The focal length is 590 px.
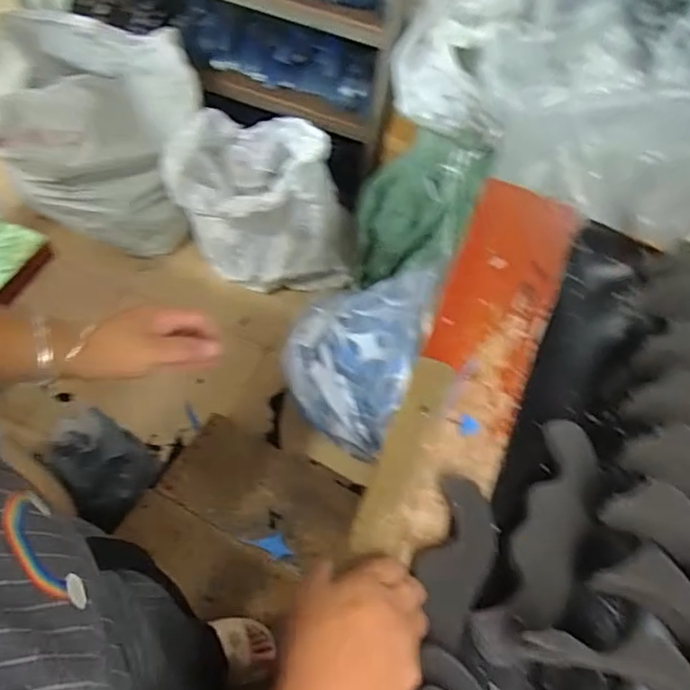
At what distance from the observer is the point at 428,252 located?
1598mm

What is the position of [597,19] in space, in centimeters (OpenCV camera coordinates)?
(53.9, -69.6, 128.7)

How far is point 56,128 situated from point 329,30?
0.728m

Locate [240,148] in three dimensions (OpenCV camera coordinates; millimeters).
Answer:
(-286, -538, 1615)

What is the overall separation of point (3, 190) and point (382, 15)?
1217mm

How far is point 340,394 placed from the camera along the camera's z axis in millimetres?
1337

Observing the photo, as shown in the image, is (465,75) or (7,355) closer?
(7,355)

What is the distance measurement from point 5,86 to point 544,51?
1.265m

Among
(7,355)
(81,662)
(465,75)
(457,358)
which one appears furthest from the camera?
(465,75)

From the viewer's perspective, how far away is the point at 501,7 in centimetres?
138.8

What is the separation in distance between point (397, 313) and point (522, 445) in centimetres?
75.5

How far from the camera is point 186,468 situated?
1388mm

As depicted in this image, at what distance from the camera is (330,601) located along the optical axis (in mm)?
390

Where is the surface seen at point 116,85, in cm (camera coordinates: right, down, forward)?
(-58.4, -66.3, 149.6)

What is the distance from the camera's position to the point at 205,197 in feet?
5.026

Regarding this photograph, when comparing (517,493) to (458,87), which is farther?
(458,87)

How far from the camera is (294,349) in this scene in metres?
1.477

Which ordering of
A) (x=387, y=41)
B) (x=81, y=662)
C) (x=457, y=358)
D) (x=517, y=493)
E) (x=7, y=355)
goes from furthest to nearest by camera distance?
(x=387, y=41), (x=457, y=358), (x=517, y=493), (x=7, y=355), (x=81, y=662)

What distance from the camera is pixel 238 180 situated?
169.5 centimetres

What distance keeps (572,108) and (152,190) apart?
1139 millimetres

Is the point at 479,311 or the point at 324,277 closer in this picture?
the point at 479,311

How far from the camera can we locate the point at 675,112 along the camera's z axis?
76.8cm

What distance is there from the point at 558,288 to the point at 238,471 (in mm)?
953
